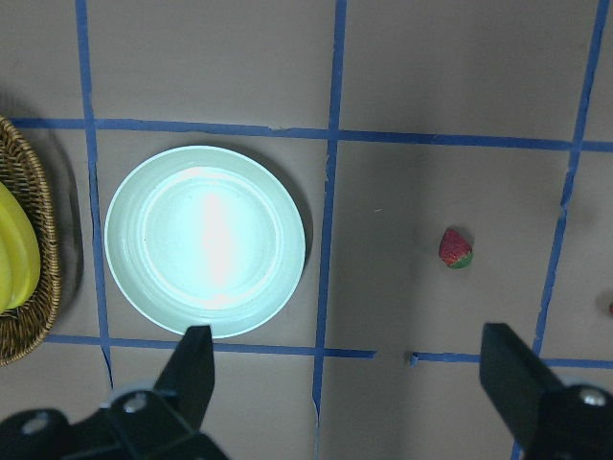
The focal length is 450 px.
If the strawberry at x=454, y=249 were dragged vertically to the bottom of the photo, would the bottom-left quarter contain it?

no

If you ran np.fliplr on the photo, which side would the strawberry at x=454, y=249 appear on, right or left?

left

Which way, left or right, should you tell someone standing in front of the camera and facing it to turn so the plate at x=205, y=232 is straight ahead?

right

